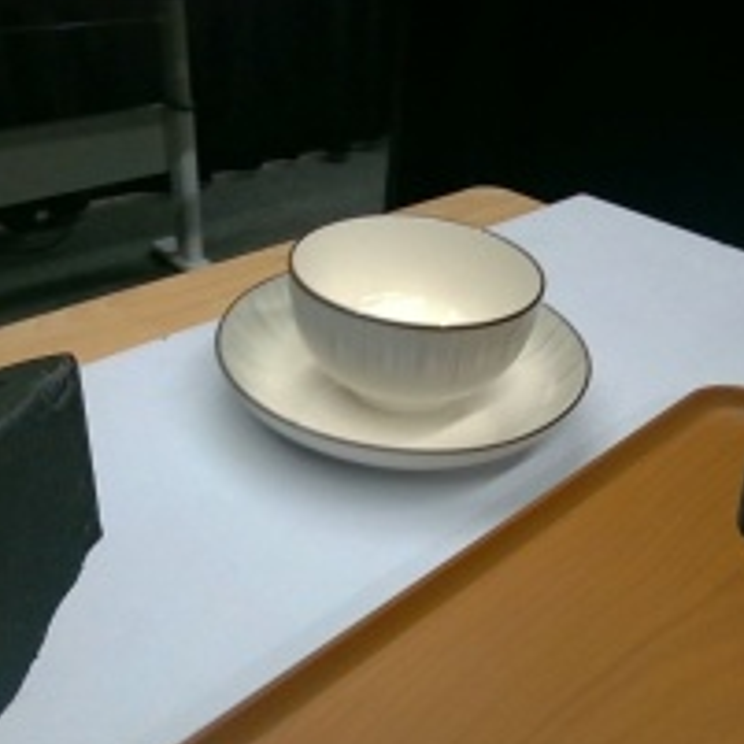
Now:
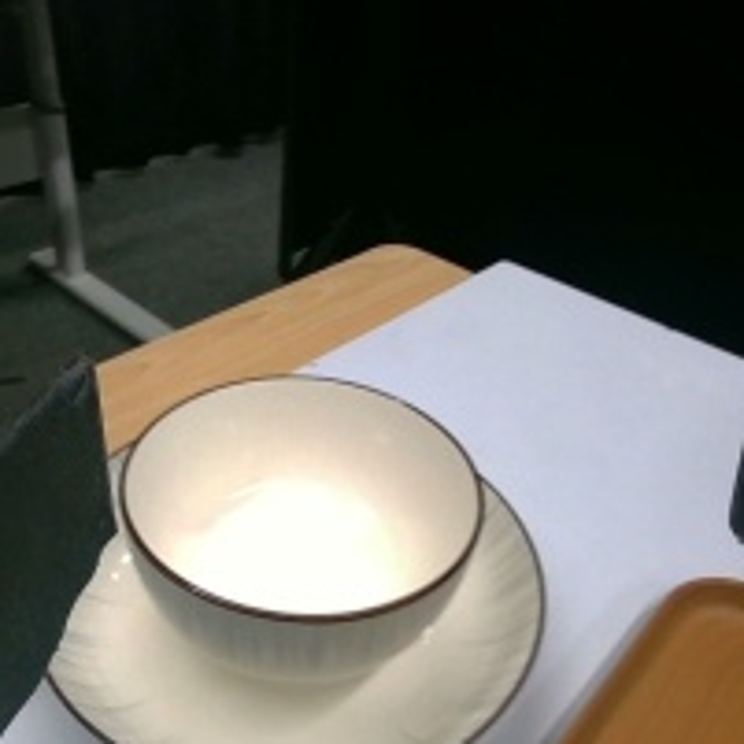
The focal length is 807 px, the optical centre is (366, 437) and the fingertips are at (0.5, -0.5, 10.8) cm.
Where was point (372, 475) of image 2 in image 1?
[467, 282]
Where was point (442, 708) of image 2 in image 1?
[508, 419]
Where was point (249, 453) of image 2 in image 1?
[372, 269]
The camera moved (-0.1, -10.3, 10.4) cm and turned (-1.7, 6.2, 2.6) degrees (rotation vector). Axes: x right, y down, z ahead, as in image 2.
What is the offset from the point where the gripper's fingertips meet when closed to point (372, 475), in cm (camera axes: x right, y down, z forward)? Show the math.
In image 1: (467, 282)
Lens distortion: small
Corrected for the turn = (467, 282) rotated by (1.7, -6.2, -2.6) degrees = (372, 256)
Disparity in y = 256 - 475 = -219 px
Pixels from centre = 256 - 437 = -181 px
Depth = (focal length × move down - pixels from centre × move ahead) / disparity = (807 × (-10.3) - (-181) × 10.4) / (-219) = (-8312.1 - (-1882.4)) / (-219) = -6429.7 / (-219) = 29.4 cm
Right of the camera = (x - centre x) × depth / focal length = (372 - 366) × 29.4 / 807 = 0.2 cm
Down from the camera = (y - centre y) × depth / focal length = (475 - 437) × 29.4 / 807 = 1.4 cm
From the fingertips = (right, down, depth) - fingertips = (0.2, 1.4, 29.4) - (0.5, -0.5, 10.8) = (-0.3, 1.9, 18.6) cm
Between the fingers? no
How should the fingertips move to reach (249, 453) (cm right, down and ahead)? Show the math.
In image 1: (372, 269)
Lens distortion: small
Corrected for the turn = (372, 269) rotated by (1.7, -6.2, -2.6) degrees = (276, 245)
Disparity in y = 245 - 453 = -208 px
Pixels from centre = 245 - 437 = -192 px
Depth = (focal length × move down - pixels from centre × move ahead) / disparity = (807 × (-10.3) - (-192) × 10.4) / (-208) = (-8312.1 - (-1996.8)) / (-208) = -6315.3 / (-208) = 30.4 cm
Right of the camera = (x - centre x) × depth / focal length = (249 - 366) × 30.4 / 807 = -4.4 cm
Down from the camera = (y - centre y) × depth / focal length = (453 - 437) × 30.4 / 807 = 0.6 cm
From the fingertips = (right, down, depth) - fingertips = (-4.4, 0.6, 30.4) - (0.5, -0.5, 10.8) = (-4.9, 1.1, 19.6) cm
Between the fingers? no
